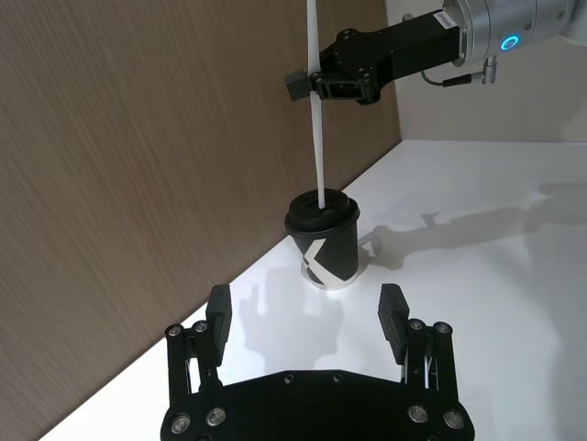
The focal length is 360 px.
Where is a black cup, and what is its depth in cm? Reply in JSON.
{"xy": [323, 233], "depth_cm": 39.8}
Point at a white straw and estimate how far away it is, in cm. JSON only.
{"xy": [313, 14], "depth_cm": 29.2}
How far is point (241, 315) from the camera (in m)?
0.457
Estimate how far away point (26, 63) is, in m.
0.312
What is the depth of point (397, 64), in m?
0.293
